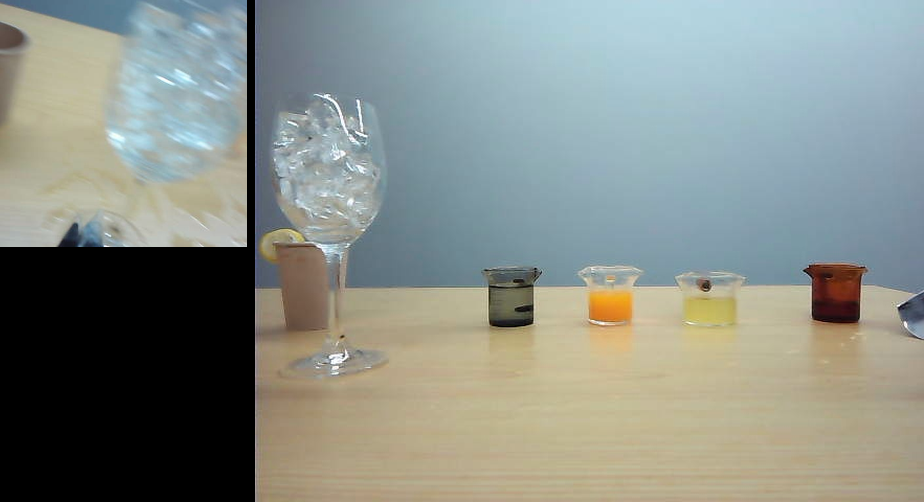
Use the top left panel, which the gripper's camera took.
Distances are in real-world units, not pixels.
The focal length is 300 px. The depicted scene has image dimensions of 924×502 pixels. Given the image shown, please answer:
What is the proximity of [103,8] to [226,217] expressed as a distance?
1.719 ft

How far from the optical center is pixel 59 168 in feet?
0.993

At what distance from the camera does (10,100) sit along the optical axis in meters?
0.315

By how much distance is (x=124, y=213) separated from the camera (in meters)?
0.285

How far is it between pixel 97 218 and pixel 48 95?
19.7cm

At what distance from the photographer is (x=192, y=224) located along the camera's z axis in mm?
304

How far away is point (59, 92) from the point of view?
416mm

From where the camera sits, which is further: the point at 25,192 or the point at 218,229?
the point at 218,229

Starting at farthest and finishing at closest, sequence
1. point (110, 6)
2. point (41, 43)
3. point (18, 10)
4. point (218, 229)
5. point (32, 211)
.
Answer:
point (110, 6)
point (18, 10)
point (41, 43)
point (218, 229)
point (32, 211)

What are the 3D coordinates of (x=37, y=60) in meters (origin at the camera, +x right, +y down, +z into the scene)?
(-0.138, -0.100, 0.471)

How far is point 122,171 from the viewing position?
331 mm

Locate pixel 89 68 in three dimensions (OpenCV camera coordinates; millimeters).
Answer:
(-59, -95, 512)

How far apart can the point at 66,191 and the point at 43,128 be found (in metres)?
0.093

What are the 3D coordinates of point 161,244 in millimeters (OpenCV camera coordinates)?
(34, 108, 273)

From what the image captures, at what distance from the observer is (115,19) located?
2.286ft

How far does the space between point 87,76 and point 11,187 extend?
0.871 feet

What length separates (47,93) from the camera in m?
0.404

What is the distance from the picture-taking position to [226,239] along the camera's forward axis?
304 mm

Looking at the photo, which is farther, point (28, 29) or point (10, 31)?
point (28, 29)

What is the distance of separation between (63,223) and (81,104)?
19.3 cm

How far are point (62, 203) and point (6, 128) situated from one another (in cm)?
11.2

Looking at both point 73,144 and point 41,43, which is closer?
point 73,144

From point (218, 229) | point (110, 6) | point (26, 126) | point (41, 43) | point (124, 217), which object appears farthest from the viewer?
point (110, 6)
